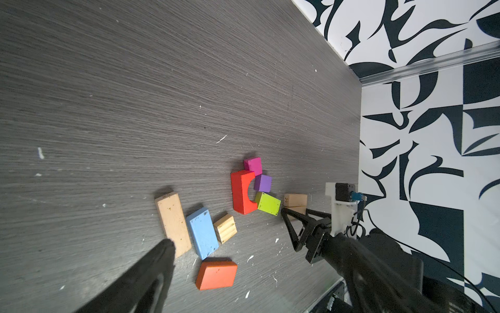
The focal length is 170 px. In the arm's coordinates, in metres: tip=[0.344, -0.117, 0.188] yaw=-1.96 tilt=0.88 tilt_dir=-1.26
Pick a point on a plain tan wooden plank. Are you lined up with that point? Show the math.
Plain tan wooden plank: pixel (169, 205)
Spot straight below the gripper: (164, 199)
Error right in the image ~ 0.005 m
Error up in the image ~ -0.008 m
Image right, in the arm's axes = (cos(yaw), sin(yaw)) = (cos(-1.96), sin(-1.96)) = (-0.379, -0.925)
Image up, in the arm's axes = (-sin(yaw), cos(yaw)) = (0.925, -0.379)
Move = error right * image right + error up * image up = 0.005 * (-0.379, -0.925) + (-0.008) * (0.925, -0.379) = (-0.009, -0.002) m
New position = tip + move = (0.344, -0.117) + (-0.009, -0.002) = (0.335, -0.119) m
Length of the move = sqrt((-0.009)**2 + (-0.002)**2) = 0.009 m
Lined up (within 0.02 m)? 0.009 < 0.02, so yes
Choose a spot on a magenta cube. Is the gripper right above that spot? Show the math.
Magenta cube: pixel (252, 164)
Spot straight below the gripper: (164, 199)
Error right in the image ~ 0.143 m
Error up in the image ~ 0.037 m
Image right, in the arm's axes = (cos(yaw), sin(yaw)) = (cos(-1.96), sin(-1.96)) = (-0.379, -0.925)
Image up, in the arm's axes = (-sin(yaw), cos(yaw)) = (0.925, -0.379)
Move = error right * image right + error up * image up = 0.143 * (-0.379, -0.925) + 0.037 * (0.925, -0.379) = (-0.020, -0.146) m
New position = tip + move = (0.344, -0.117) + (-0.020, -0.146) = (0.324, -0.263) m
Length of the move = sqrt((-0.020)**2 + (-0.146)**2) = 0.147 m
Lined up (within 0.02 m)? 0.147 >= 0.02, so no
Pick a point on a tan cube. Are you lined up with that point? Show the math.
Tan cube: pixel (224, 226)
Spot straight below the gripper: (164, 199)
Error right in the image ~ 0.088 m
Error up in the image ~ -0.051 m
Image right, in the arm's axes = (cos(yaw), sin(yaw)) = (cos(-1.96), sin(-1.96)) = (-0.379, -0.925)
Image up, in the arm's axes = (-sin(yaw), cos(yaw)) = (0.925, -0.379)
Move = error right * image right + error up * image up = 0.088 * (-0.379, -0.925) + (-0.051) * (0.925, -0.379) = (-0.081, -0.062) m
New position = tip + move = (0.344, -0.117) + (-0.081, -0.062) = (0.263, -0.179) m
Length of the move = sqrt((-0.081)**2 + (-0.062)**2) = 0.102 m
Lined up (within 0.02 m)? 0.102 >= 0.02, so no
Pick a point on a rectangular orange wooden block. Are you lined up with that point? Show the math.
Rectangular orange wooden block: pixel (217, 272)
Spot straight below the gripper: (164, 199)
Error right in the image ~ 0.076 m
Error up in the image ~ -0.112 m
Image right, in the arm's axes = (cos(yaw), sin(yaw)) = (cos(-1.96), sin(-1.96)) = (-0.379, -0.925)
Image up, in the arm's axes = (-sin(yaw), cos(yaw)) = (0.925, -0.379)
Move = error right * image right + error up * image up = 0.076 * (-0.379, -0.925) + (-0.112) * (0.925, -0.379) = (-0.132, -0.028) m
New position = tip + move = (0.344, -0.117) + (-0.132, -0.028) = (0.212, -0.145) m
Length of the move = sqrt((-0.132)**2 + (-0.028)**2) = 0.135 m
Lined up (within 0.02 m)? 0.135 >= 0.02, so no
